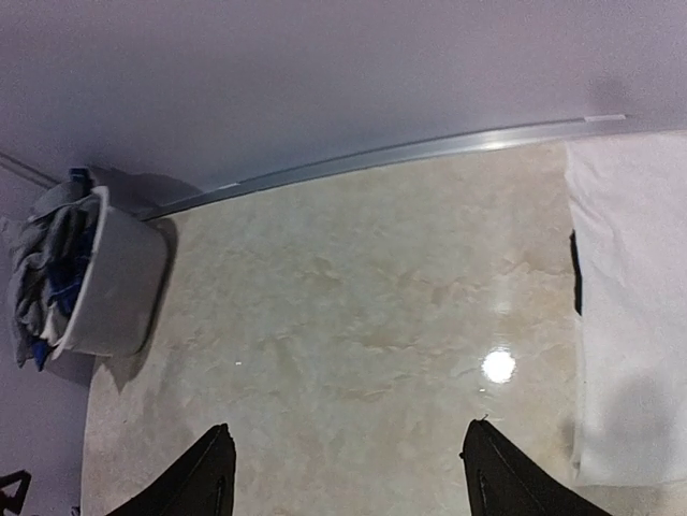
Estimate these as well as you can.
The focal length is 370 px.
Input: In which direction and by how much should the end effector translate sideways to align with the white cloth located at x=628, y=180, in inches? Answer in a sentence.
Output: I'd say 8.1 inches right.
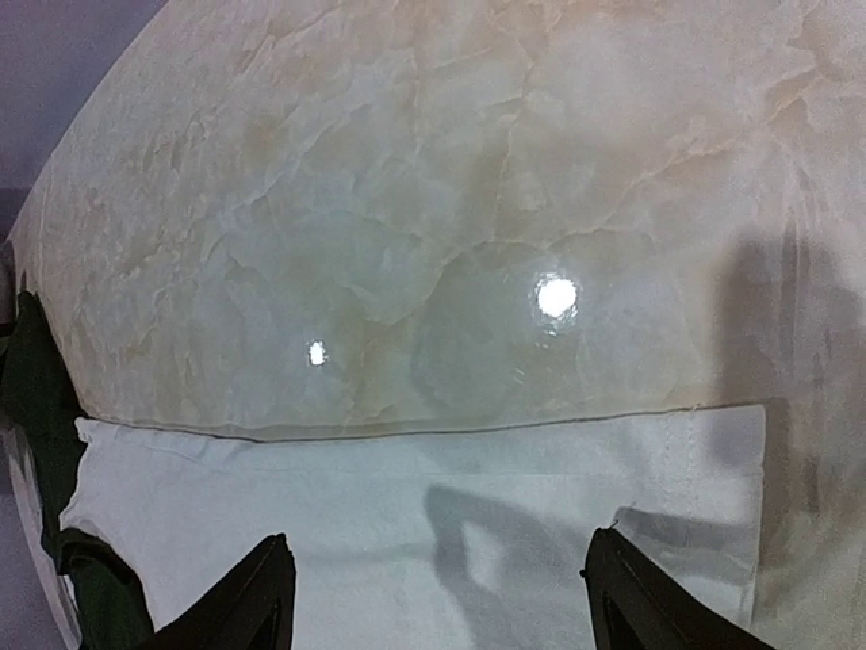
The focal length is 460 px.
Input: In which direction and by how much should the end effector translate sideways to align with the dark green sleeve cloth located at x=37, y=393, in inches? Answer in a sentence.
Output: I'd say 13.7 inches left.
